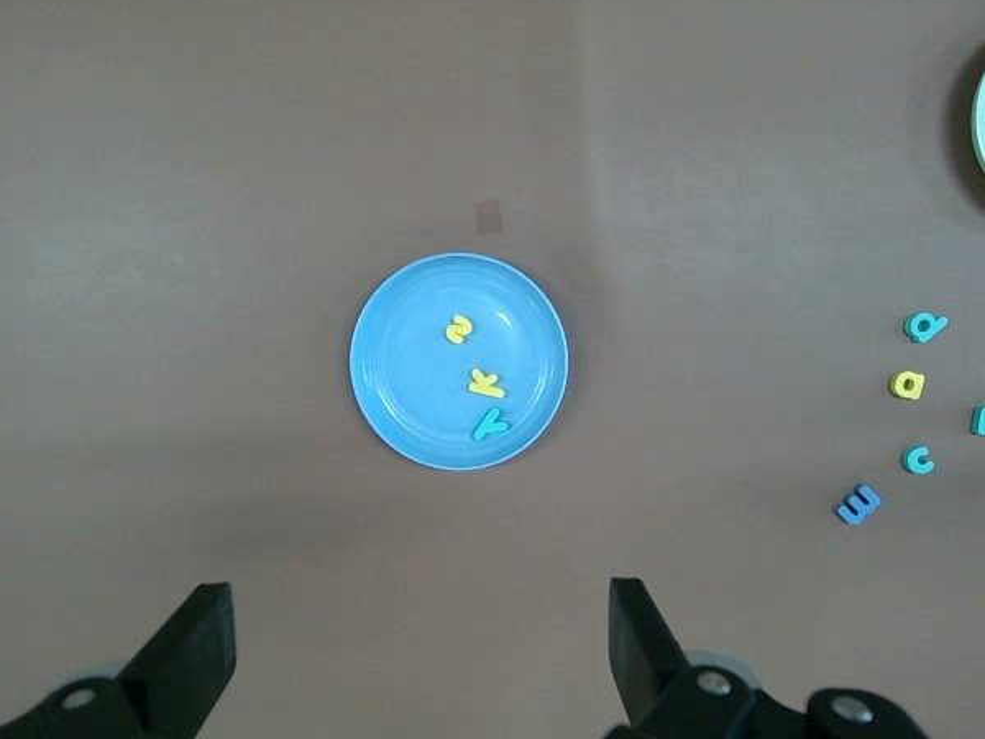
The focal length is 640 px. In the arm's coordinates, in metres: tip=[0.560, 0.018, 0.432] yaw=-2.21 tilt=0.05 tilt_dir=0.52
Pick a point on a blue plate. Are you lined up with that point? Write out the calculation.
Blue plate: at (386, 363)
Where the gripper would land: (474, 386)
Offset right in the picture: about -0.081 m
Offset up in the picture: about 0.023 m
Picture right, in the arm's axes = (cos(yaw), sin(yaw)) = (cos(-2.21), sin(-2.21)) = (-0.597, -0.803)
Picture up, in the arm's axes = (-sin(yaw), cos(yaw)) = (0.803, -0.597)
Move = offset right * picture right + offset up * picture up = -0.081 * (-0.597, -0.803) + 0.023 * (0.803, -0.597) = (0.067, 0.051) m
New position = tip + move = (0.560, 0.018) + (0.067, 0.051) = (0.627, 0.069) m
Length of the move = sqrt(0.067^2 + 0.051^2) = 0.084 m
Lined up (within 0.02 m)? 0.084 >= 0.02, so no
